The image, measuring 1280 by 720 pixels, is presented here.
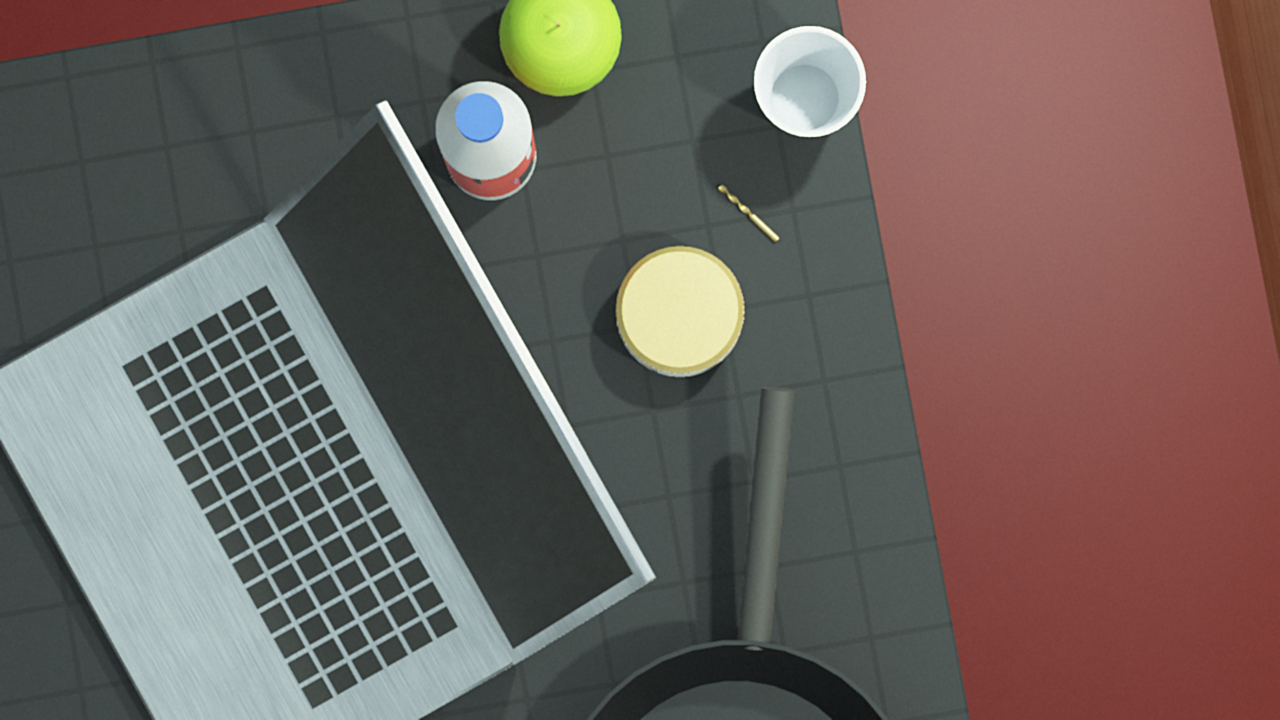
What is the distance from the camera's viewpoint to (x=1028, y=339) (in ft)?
10.442

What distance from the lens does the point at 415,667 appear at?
2549mm

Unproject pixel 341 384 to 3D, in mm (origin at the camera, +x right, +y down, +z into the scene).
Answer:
(-200, 16, 2565)

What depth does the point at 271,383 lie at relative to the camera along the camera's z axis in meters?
2.564

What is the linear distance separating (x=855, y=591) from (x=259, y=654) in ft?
1.313

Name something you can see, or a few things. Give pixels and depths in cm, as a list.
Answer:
- bottle (486, 140): 241.5 cm
- cup (810, 81): 258.9 cm

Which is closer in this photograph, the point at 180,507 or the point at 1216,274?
the point at 180,507

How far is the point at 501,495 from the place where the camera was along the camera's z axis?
2.469 metres

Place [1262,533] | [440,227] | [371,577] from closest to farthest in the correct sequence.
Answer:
[440,227], [371,577], [1262,533]

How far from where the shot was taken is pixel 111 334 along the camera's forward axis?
2567 mm

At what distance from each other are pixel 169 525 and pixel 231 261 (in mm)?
182

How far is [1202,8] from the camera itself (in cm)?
320.5

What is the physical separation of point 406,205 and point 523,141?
95 mm

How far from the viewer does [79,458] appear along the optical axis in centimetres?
256.1

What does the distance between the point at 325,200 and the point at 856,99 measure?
13.97 inches

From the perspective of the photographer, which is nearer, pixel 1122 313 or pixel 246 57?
pixel 246 57

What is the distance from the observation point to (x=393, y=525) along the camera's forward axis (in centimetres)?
255.6

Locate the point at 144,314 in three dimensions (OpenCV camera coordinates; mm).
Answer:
(-332, -31, 2569)
